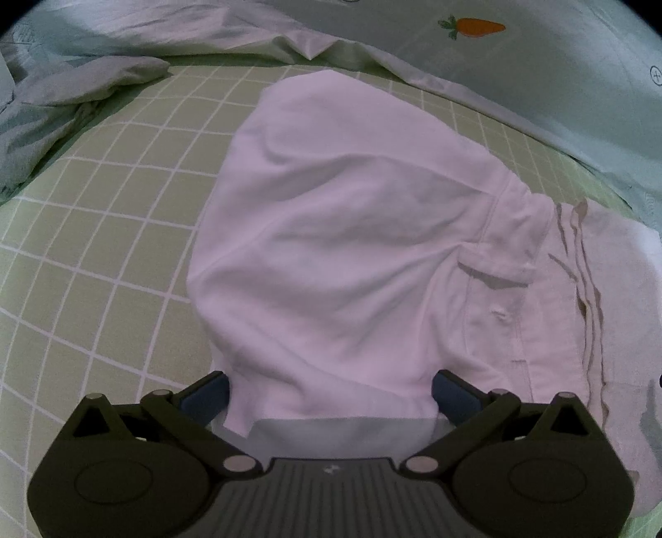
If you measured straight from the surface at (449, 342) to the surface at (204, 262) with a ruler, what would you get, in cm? 11.7 cm.
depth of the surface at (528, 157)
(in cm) 29.9 cm.
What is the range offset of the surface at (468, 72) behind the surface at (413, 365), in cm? 14.5 cm.
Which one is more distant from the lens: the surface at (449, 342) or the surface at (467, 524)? The surface at (449, 342).
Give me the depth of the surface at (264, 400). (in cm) 11.3 cm.
